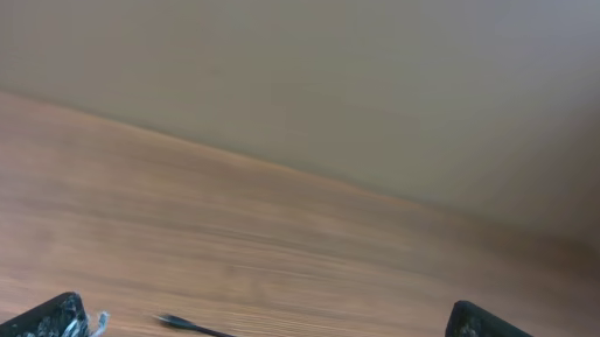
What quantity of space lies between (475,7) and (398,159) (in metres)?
0.27

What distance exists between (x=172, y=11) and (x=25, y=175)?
0.960ft

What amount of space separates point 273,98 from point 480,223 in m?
0.50

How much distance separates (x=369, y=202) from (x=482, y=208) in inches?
12.27

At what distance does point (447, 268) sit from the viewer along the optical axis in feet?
1.85

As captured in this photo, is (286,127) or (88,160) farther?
(286,127)

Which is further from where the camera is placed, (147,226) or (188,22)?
(188,22)

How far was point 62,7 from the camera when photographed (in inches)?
19.30

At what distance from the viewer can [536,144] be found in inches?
30.38

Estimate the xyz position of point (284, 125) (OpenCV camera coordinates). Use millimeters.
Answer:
(-28, -72, 643)

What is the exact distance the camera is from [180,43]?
546mm

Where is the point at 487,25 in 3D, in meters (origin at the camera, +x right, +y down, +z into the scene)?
(0.298, -0.229, 0.632)

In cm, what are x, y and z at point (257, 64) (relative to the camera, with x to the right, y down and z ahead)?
(-6.7, -15.9, 58.5)

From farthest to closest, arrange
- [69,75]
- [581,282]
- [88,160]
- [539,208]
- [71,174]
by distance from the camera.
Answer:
1. [539,208]
2. [581,282]
3. [69,75]
4. [88,160]
5. [71,174]

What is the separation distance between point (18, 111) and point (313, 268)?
0.44 metres

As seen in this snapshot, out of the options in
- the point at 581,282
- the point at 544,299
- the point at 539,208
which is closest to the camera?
the point at 544,299

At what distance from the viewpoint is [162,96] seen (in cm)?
57.6

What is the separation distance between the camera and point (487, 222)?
0.81 meters

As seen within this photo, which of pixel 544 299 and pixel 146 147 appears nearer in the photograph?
pixel 146 147

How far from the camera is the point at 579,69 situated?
0.71 m

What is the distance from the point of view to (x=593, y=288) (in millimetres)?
718

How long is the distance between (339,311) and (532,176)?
0.62 metres

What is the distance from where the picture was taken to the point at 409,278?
499 mm
